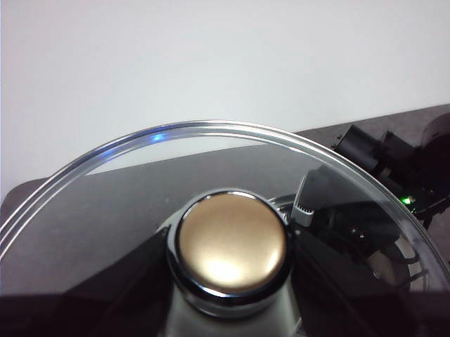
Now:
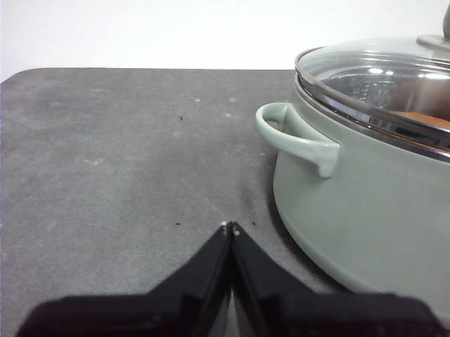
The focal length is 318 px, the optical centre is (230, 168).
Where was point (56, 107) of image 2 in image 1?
[57, 236]
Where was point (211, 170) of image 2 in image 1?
hidden
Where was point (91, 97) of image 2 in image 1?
[82, 218]
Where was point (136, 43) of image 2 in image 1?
hidden
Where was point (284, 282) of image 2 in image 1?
on the gripper
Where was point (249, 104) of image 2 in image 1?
hidden
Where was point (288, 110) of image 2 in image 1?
hidden
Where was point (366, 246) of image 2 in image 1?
out of view
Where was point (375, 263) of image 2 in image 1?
out of view
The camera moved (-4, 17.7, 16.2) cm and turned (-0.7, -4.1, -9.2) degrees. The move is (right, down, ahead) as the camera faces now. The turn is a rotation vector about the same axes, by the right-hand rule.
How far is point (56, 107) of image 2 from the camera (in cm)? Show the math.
Match in image 1: (57, 236)
Lens distortion: small
Corrected for the turn = (57, 236) rotated by (0.7, 4.1, 9.2) degrees = (78, 204)
Disparity in y = 204 - 107 = 97 px
Pixels from centre = 204 - 168 = 36 px
Depth = (focal length * move down - pixels from centre * move ahead) / disparity = (318 * 17.7 - 36 * 16.2) / 97 = (5628.6 - 583.2) / 97 = 5045.4 / 97 = 52.0 cm
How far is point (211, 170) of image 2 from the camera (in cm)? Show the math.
Match in image 1: hidden, so can't triangulate
Estimated depth ~ 38.3 cm
